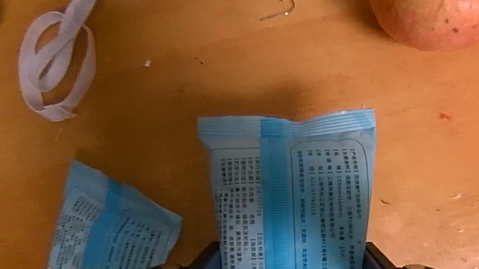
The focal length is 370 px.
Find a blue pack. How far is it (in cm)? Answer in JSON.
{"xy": [290, 184], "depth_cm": 12.8}
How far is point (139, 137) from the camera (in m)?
0.20
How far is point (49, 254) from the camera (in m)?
0.18
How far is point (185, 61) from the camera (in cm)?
19.9
